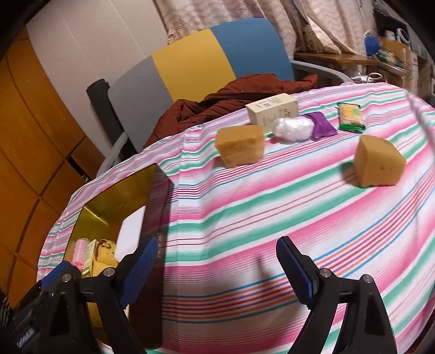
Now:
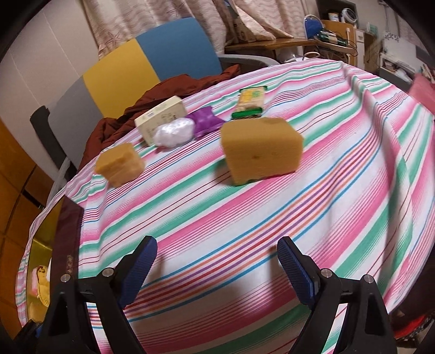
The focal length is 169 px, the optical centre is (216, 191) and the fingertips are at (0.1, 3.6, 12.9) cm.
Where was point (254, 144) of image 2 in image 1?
[383, 157]
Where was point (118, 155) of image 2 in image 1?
[250, 135]
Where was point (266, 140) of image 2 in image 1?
[389, 156]
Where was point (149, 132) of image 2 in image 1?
[264, 121]
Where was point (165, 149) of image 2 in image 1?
[283, 141]
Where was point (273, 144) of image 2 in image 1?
[393, 161]
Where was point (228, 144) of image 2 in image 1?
[369, 153]
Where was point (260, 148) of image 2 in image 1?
[385, 162]
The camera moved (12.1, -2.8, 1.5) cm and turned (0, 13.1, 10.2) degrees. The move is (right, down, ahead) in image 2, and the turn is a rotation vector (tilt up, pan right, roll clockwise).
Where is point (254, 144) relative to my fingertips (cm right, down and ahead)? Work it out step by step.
Match in image 1: (383, 157)
Lens distortion: too large to triangulate
Depth: about 14.4 cm
Right of the camera: about 3.4 cm
Down from the camera: about -4.2 cm
From the fingertips = (right, down, depth) - fingertips = (3.4, -4.2, 14.4) - (0.1, 3.6, 12.9) = (3.3, -7.8, 1.5) cm
Would closing now pinch that exact spot? no
